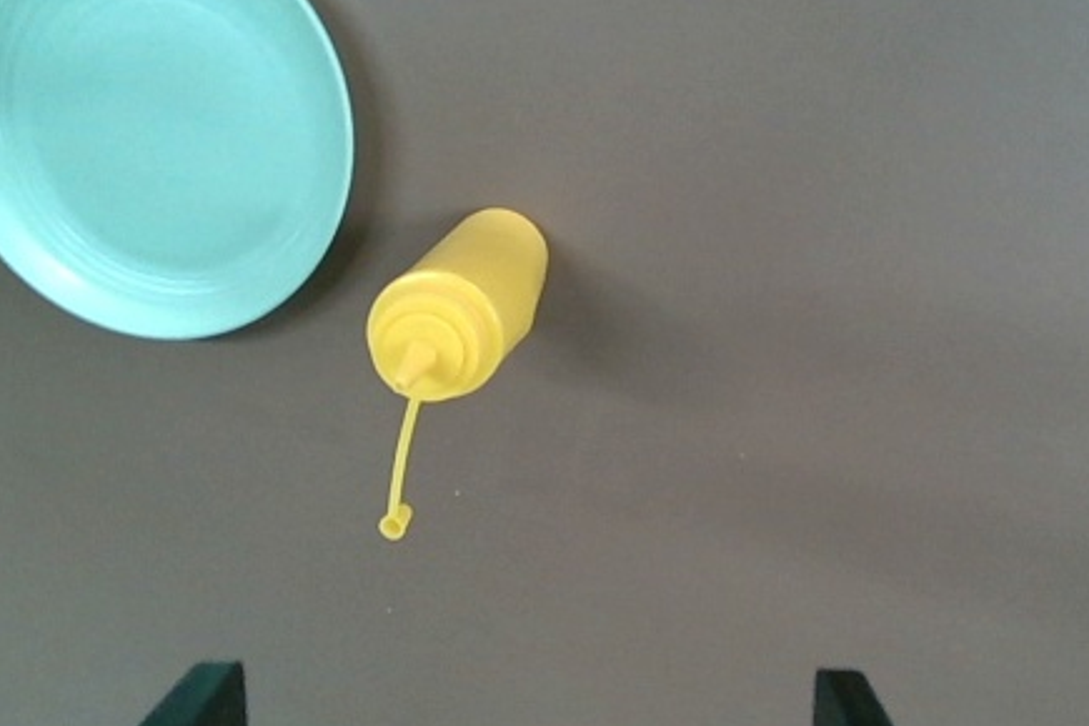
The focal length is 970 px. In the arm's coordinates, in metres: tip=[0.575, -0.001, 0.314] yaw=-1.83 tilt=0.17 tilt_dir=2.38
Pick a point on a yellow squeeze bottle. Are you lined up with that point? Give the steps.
Yellow squeeze bottle: pixel (441, 326)
Spot straight below the gripper: (626, 291)
Gap right in the picture ≈ -0.053 m
Gap up in the picture ≈ 0.021 m (measured parallel to the ground, though from here the point appears below the landing spot)
Picture right, in the arm's axes = (cos(yaw), sin(yaw)) = (cos(-1.83), sin(-1.83)) = (-0.256, -0.967)
Picture up, in the arm's axes = (-sin(yaw), cos(yaw)) = (0.967, -0.256)
Move = gap right × picture right + gap up × picture up = -0.053 × (-0.256, -0.967) + 0.021 × (0.967, -0.256) = (0.034, 0.046) m
Goal = tip + move = (0.575, -0.001) + (0.034, 0.046) = (0.609, 0.045) m
Distance to move = √(0.034² + 0.046²) = 0.057 m
Lined up (within 0.02 m)? 0.057 ≥ 0.02, so no
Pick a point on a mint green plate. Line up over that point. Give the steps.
Mint green plate: pixel (141, 108)
Spot straight below the gripper: (626, 291)
Gap right in the picture ≈ -0.230 m
Gap up in the picture ≈ 0.088 m
Picture right, in the arm's axes = (cos(yaw), sin(yaw)) = (cos(-1.83), sin(-1.83)) = (-0.256, -0.967)
Picture up, in the arm's axes = (-sin(yaw), cos(yaw)) = (0.967, -0.256)
Move = gap right × picture right + gap up × picture up = -0.230 × (-0.256, -0.967) + 0.088 × (0.967, -0.256) = (0.144, 0.200) m
Goal = tip + move = (0.575, -0.001) + (0.144, 0.200) = (0.719, 0.199) m
Distance to move = √(0.144² + 0.200²) = 0.246 m
Lined up already (within 0.02 m)? 0.246 ≥ 0.02, so no
